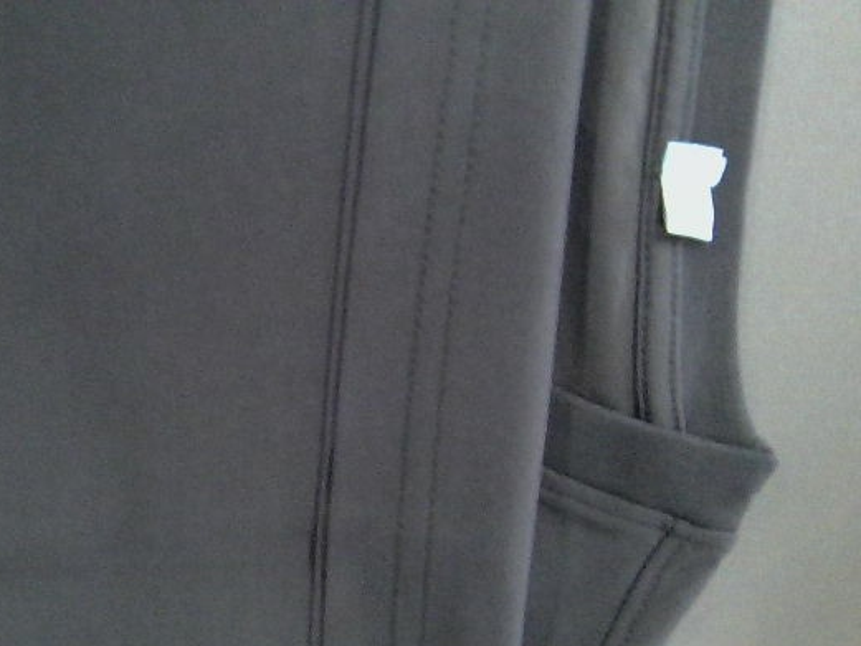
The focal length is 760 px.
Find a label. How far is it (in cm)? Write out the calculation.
Pixel: (689, 190)
Opposite edges: (680, 236), (697, 144)
Size in pixels = sqrt((697 - 680)^2 + (236 - 144)^2) = 94 px
Real size: about 1.9 cm
Depth = focal length * real size / size in pixels = 760 * 1.9 / 94 = 15.4 cm
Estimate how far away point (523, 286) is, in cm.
15.4
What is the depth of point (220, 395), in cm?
15.4
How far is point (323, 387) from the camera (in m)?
0.15
